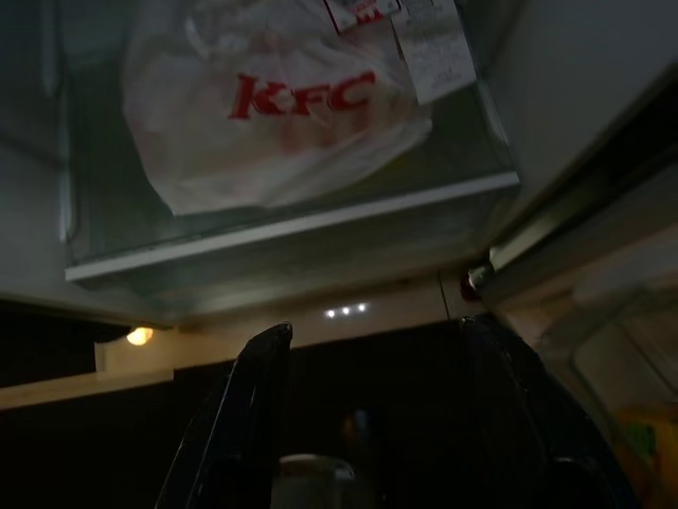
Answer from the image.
**Question:** Give me the depth of the surface at (184, 196). [inches]
**Answer:** 14.1 inches.

**Question:** By how much does the camera's distance to the surface at (248, 232) exceed its distance to the surface at (657, 284) in inches?
**Answer:** 6.0 inches.

**Question:** What's the camera's distance to the surface at (293, 223) in inches?
**Answer:** 14.5 inches.

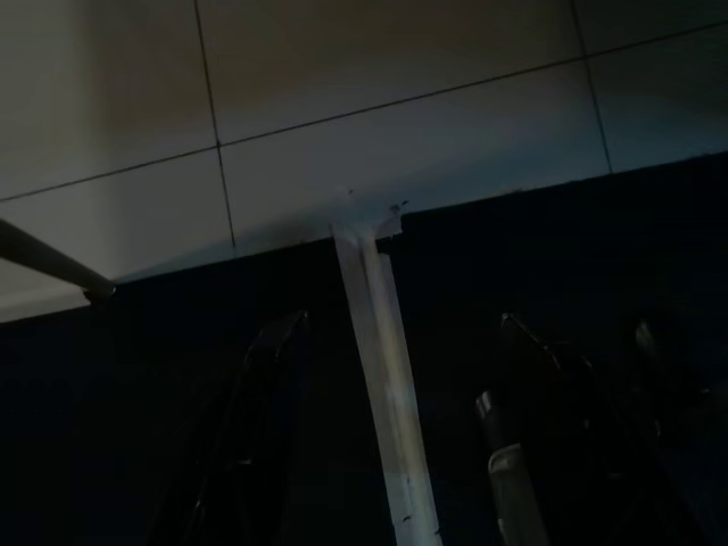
**Question:** Give me the depth of the surface at (203, 166). [inches]
**Answer:** 27.0 inches.

**Question:** By how much does the camera's distance to the surface at (81, 60) exceed its distance to the surface at (421, 339) in inches?
**Answer:** 5.5 inches.

**Question:** What's the camera's distance to the surface at (206, 247) in inches?
**Answer:** 26.3 inches.

